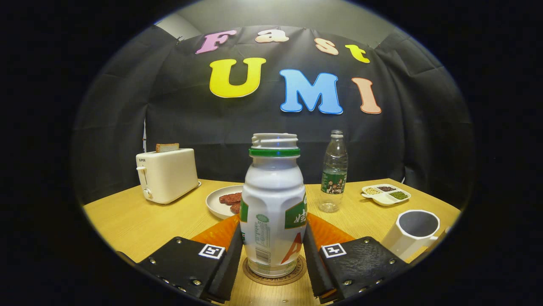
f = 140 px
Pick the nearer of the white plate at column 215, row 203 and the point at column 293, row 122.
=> The white plate at column 215, row 203
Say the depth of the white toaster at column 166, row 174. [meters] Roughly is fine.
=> 0.29 m
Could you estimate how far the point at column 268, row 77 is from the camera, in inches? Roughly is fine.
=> 25 in
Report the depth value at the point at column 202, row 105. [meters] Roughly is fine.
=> 0.62 m
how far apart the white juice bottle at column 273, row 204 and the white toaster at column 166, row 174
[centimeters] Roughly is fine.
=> 36 cm
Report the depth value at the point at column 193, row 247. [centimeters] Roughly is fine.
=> 6 cm
